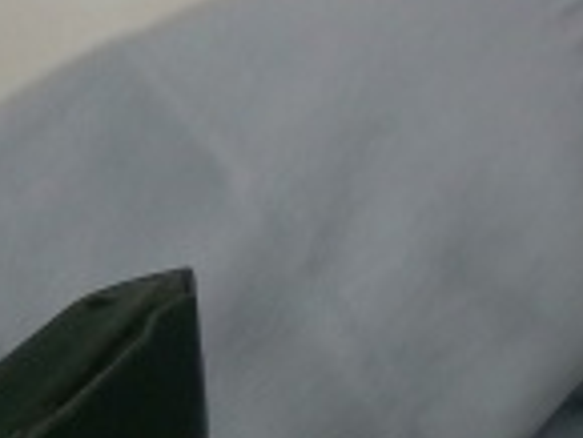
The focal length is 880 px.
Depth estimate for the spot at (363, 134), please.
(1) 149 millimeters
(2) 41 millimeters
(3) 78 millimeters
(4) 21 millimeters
1
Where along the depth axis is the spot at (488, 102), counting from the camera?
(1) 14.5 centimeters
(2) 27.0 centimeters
1
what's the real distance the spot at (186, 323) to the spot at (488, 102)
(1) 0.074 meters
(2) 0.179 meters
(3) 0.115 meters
1
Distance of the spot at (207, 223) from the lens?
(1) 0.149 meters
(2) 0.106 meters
1
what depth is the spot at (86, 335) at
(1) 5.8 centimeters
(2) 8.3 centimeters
2
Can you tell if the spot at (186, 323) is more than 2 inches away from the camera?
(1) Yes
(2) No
1
